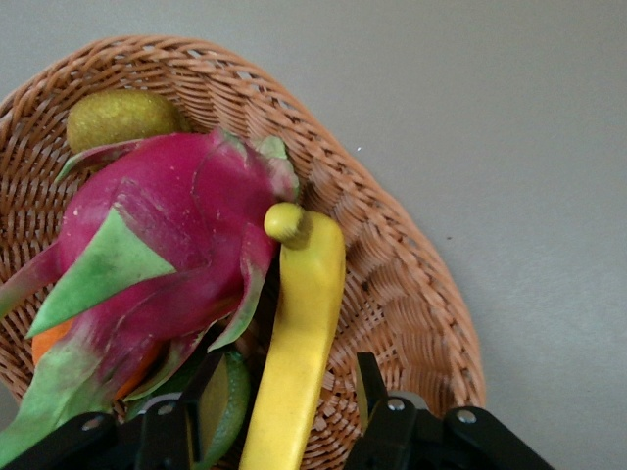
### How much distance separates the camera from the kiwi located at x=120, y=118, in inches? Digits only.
8.2

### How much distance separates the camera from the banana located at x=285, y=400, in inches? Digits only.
8.2

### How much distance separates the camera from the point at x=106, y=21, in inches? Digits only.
11.7

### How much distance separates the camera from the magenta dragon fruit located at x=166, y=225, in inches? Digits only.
6.2

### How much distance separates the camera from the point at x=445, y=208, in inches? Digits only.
9.9

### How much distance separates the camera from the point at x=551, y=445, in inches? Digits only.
9.5

